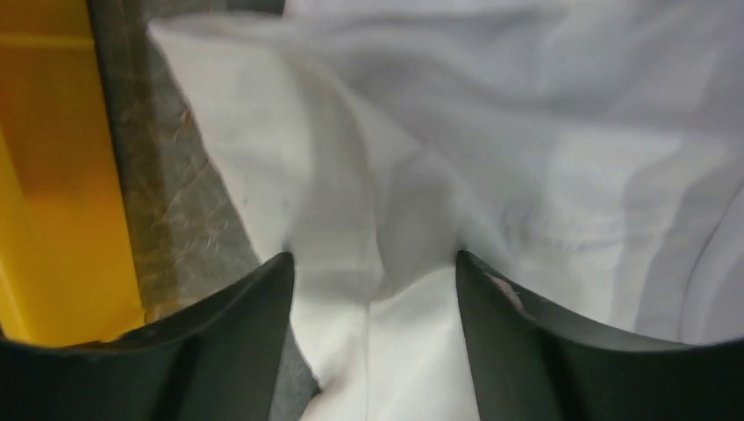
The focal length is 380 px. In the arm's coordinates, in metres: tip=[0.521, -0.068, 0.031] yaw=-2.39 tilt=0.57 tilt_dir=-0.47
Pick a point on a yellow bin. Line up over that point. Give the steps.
Yellow bin: at (52, 175)
Going straight down, the gripper lands at: (373, 259)
Offset right in the image ≈ -0.109 m
Offset up in the image ≈ 0.035 m
Image right, in the arm's axes = (cos(yaw), sin(yaw)) = (cos(-2.39), sin(-2.39)) = (-0.731, -0.683)
Image up, in the arm's axes = (-sin(yaw), cos(yaw)) = (0.683, -0.731)
Move = offset right × image right + offset up × image up = -0.109 × (-0.731, -0.683) + 0.035 × (0.683, -0.731) = (0.104, 0.049) m
Goal = tip + move = (0.521, -0.068) + (0.104, 0.049) = (0.625, -0.019) m
Distance to move = √(0.104² + 0.049²) = 0.115 m
Lined up to begin with (within 0.02 m)? 0.115 ≥ 0.02, so no
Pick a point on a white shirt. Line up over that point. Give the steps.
White shirt: at (526, 175)
Going straight down, the gripper lands at: (373, 259)
Offset right in the image ≈ 0.053 m
Offset up in the image ≈ 0.036 m
Image right, in the arm's axes = (cos(yaw), sin(yaw)) = (cos(-2.39), sin(-2.39)) = (-0.731, -0.683)
Image up, in the arm's axes = (-sin(yaw), cos(yaw)) = (0.683, -0.731)
Move = offset right × image right + offset up × image up = 0.053 × (-0.731, -0.683) + 0.036 × (0.683, -0.731) = (-0.014, -0.063) m
Goal = tip + move = (0.521, -0.068) + (-0.014, -0.063) = (0.507, -0.131) m
Distance to move = √((-0.014)² + (-0.063)²) = 0.065 m
Lined up to begin with (within 0.02 m)? 0.065 ≥ 0.02, so no
